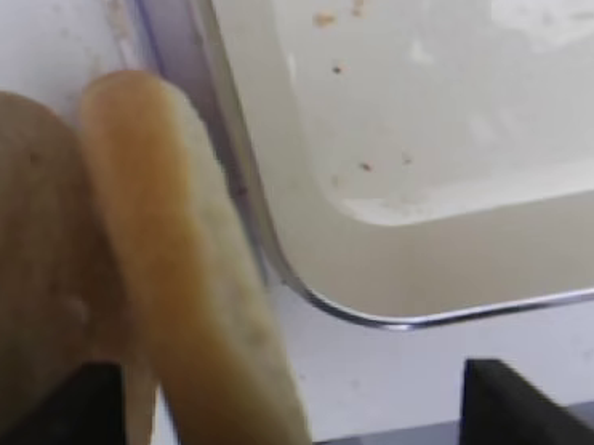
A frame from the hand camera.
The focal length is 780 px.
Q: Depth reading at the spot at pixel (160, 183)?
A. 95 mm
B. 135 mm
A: A. 95 mm
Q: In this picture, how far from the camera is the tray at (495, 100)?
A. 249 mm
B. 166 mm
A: B. 166 mm
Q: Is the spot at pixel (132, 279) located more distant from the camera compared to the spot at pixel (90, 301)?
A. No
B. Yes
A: A. No
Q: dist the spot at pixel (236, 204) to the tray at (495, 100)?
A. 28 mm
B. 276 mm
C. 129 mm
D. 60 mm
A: D. 60 mm
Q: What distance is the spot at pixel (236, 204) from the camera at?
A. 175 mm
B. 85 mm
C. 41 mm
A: A. 175 mm
